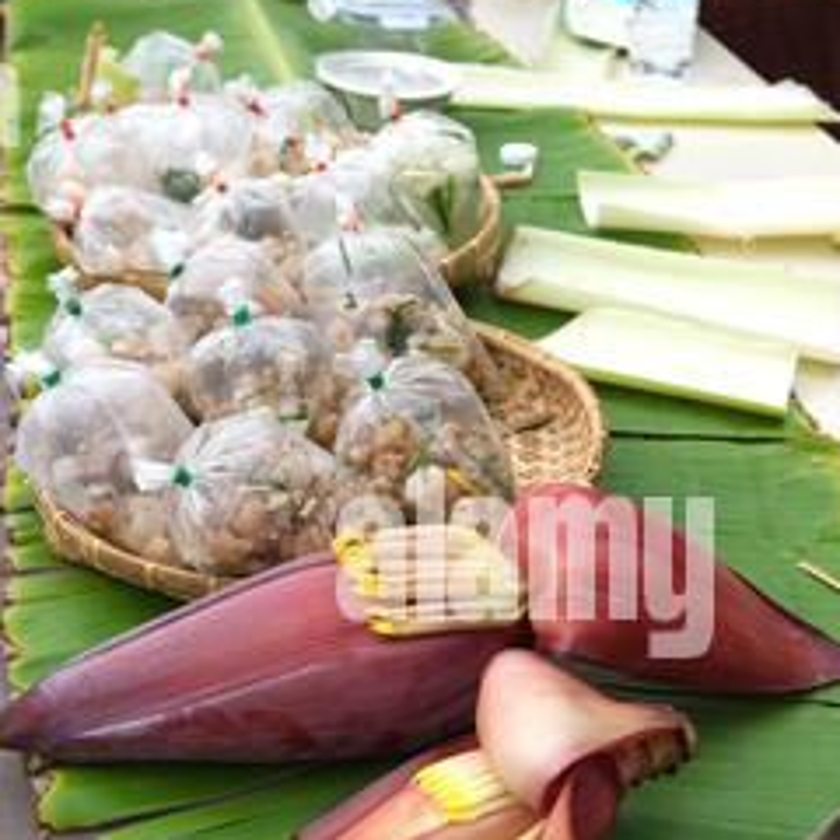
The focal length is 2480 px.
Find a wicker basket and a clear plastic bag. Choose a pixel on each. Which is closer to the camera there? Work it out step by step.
Wicker basket: at (523, 418), depth ≈ 155.4 cm
Clear plastic bag: at (106, 453), depth ≈ 137.0 cm
Compare the depths: 137.0 < 155.4
Answer: clear plastic bag
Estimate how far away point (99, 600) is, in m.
1.406
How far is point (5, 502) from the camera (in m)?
1.494
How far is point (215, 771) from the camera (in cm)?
130.0
